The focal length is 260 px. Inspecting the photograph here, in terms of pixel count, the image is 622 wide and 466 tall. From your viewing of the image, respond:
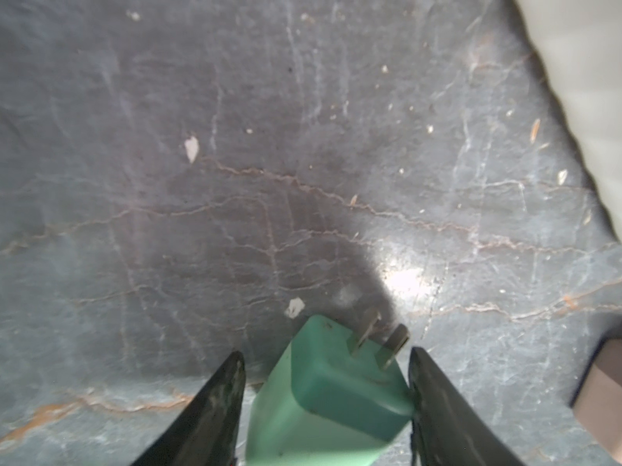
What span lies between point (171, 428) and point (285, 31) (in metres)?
0.098

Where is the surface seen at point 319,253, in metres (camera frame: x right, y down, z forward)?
(0.003, 0.007, 0.090)

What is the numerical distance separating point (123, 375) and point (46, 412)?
0.101ft

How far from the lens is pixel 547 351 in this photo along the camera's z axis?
0.385ft

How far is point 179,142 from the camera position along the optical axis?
7.5cm

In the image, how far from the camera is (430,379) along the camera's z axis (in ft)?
0.258

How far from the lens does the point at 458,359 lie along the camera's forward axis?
0.113 m

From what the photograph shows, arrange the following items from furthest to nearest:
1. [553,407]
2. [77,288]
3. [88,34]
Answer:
[553,407], [77,288], [88,34]

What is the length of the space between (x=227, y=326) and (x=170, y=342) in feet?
0.067

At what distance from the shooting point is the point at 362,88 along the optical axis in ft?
0.244

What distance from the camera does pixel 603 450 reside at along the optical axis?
147 millimetres

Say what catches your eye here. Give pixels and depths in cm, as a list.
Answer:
- mint green plug (329,399): 7.5 cm

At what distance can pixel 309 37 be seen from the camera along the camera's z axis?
69 mm

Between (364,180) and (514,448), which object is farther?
(514,448)

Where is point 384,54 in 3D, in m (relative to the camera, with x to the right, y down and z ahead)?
(0.021, -0.047, 0.072)

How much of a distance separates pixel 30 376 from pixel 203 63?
0.114m

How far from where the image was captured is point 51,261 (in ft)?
0.270
